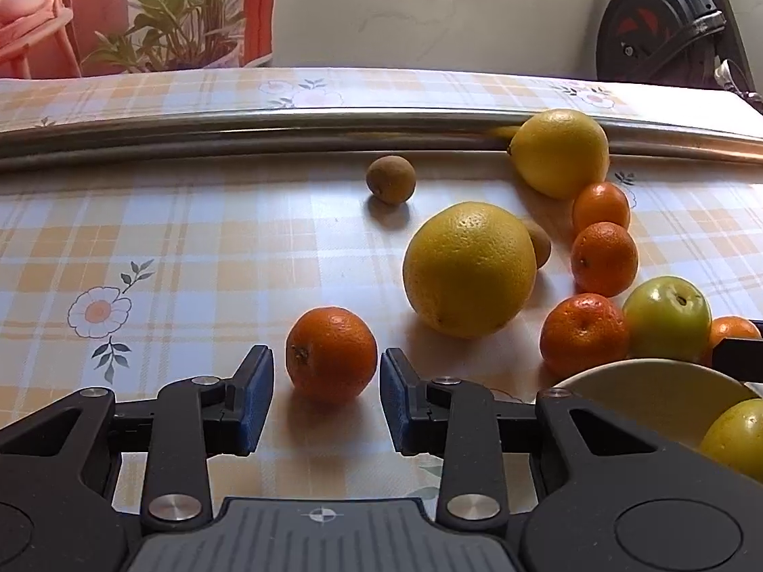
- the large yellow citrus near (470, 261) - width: 5.8cm.
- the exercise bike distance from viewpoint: 97.4cm.
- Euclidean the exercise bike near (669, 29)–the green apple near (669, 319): 121.2cm.
